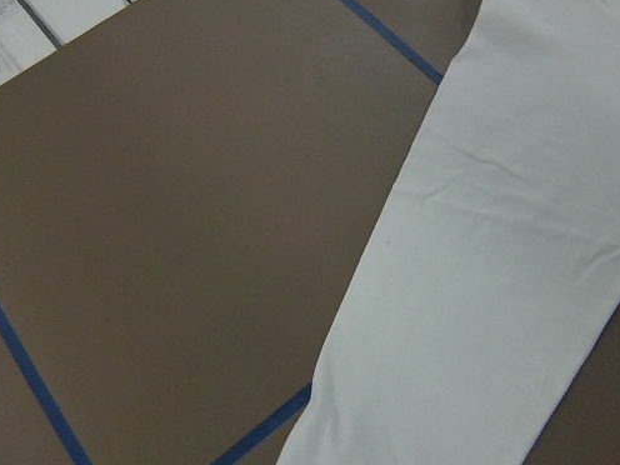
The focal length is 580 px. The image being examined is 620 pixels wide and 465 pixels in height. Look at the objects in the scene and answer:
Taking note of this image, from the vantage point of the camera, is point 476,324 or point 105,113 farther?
point 105,113

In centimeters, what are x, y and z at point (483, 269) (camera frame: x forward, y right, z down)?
(43.1, 12.8, 2.7)

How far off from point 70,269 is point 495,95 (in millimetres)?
375

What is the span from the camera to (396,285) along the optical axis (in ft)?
1.42

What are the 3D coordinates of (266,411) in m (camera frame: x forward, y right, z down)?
(0.404, -0.030, 0.125)

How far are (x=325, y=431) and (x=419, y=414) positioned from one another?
6.5cm

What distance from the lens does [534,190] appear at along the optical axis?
0.45 m

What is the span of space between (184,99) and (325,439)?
0.31 metres

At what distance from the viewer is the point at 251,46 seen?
0.53 meters

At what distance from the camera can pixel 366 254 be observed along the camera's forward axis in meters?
0.44

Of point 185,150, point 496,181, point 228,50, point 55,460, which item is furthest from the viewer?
point 228,50

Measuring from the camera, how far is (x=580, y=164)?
1.505 feet

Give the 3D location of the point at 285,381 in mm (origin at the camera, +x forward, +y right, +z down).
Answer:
(411, -17, 106)

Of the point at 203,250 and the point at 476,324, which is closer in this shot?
the point at 476,324

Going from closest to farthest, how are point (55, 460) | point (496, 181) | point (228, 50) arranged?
point (55, 460), point (496, 181), point (228, 50)

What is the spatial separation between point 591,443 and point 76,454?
1.141ft

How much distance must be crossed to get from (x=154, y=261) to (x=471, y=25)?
34.6cm

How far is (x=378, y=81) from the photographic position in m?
0.51

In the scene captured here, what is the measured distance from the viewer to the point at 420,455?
38.4 cm

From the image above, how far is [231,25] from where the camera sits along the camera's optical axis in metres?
0.54

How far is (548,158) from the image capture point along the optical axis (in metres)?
0.46

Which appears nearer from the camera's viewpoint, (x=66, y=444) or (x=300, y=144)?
(x=66, y=444)

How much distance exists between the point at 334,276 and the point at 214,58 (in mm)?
238
